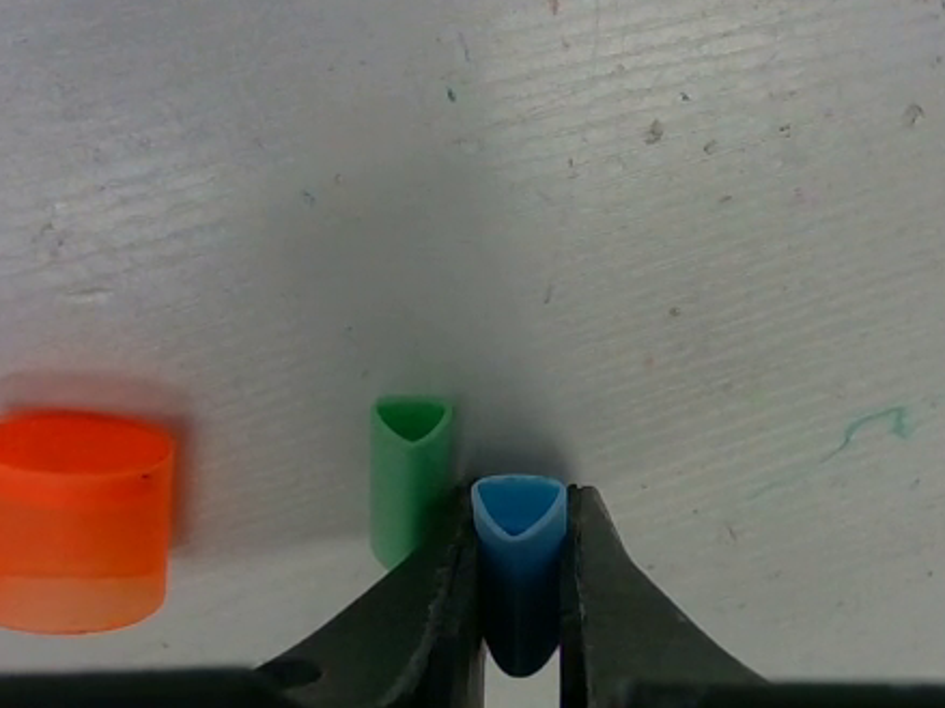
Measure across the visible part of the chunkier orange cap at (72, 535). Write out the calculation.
Physical size ~ 3.4 cm
Opposite edges: (72, 409), (72, 633)
Apparent size = 633 - 409 = 224 px
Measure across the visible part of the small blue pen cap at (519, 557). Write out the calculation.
Physical size ~ 3.1 cm
Opposite edges: (519, 474), (519, 676)
Apparent size = 676 - 474 = 202 px
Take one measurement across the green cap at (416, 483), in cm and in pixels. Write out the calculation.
Physical size ~ 1.4 cm
Opposite edges: (371, 483), (453, 483)
Apparent size = 453 - 371 = 82 px
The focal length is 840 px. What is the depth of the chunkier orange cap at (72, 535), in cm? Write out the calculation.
Depth = focal length * physical size / apparent size = 840 * 3.4 / 224 = 12.8 cm
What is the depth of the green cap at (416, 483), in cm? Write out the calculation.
Depth = focal length * physical size / apparent size = 840 * 1.4 / 82 = 14.3 cm
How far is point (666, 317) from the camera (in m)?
0.139
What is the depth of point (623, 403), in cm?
14.7
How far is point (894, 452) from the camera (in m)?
0.171
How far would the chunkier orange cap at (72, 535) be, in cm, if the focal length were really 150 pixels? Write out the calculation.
Depth = focal length * physical size / apparent size = 150 * 3.4 / 224 = 2.3 cm
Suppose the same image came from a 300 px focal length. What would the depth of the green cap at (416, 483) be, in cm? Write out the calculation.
Depth = focal length * physical size / apparent size = 300 * 1.4 / 82 = 5.1 cm
